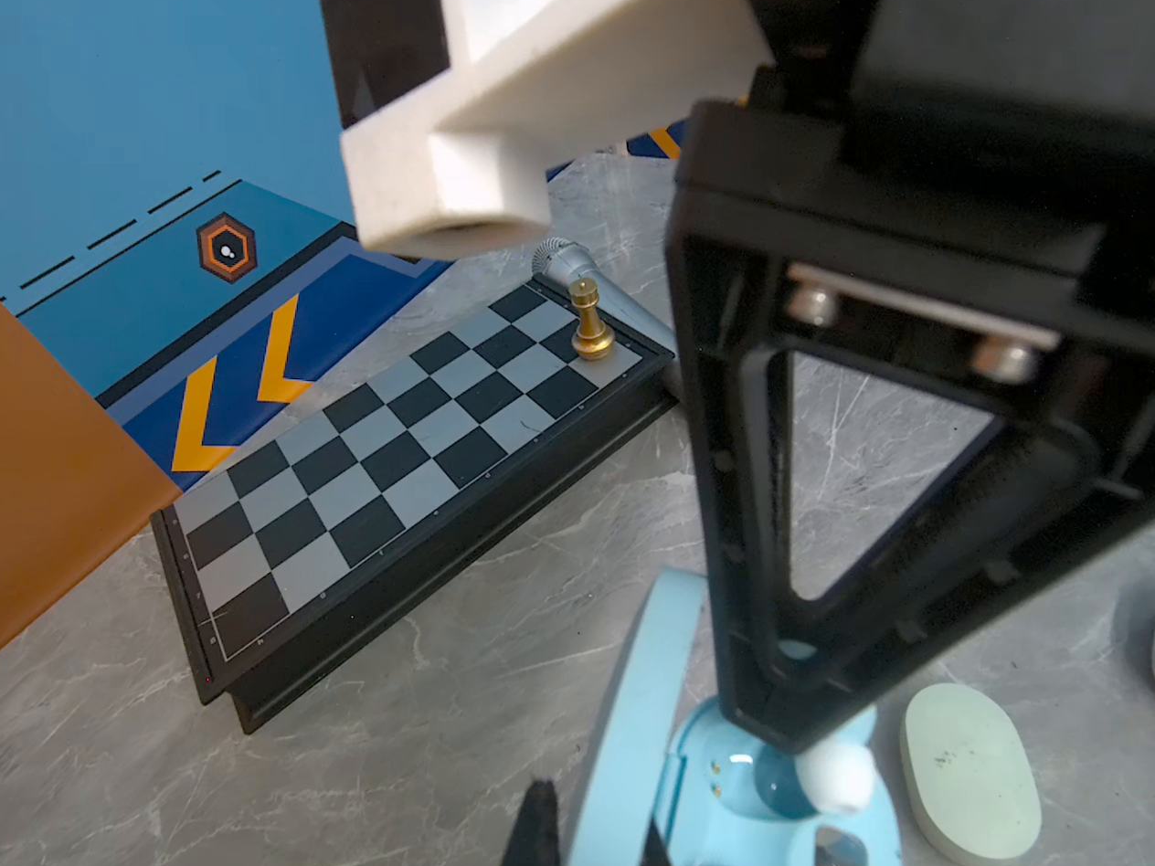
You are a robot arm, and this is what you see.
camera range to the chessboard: 0.369 meters
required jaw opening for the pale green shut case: 0.045 meters
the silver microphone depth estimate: 0.485 meters
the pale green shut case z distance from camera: 0.225 meters
